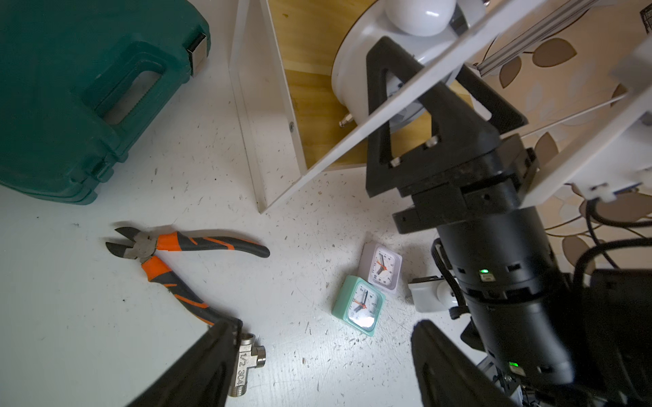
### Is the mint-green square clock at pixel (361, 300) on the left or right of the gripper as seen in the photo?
right

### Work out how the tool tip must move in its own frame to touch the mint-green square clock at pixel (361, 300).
5.1 cm to the right, then 17.0 cm down, then 16.5 cm forward

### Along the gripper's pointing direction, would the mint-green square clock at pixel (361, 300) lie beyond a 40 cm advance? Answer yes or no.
no

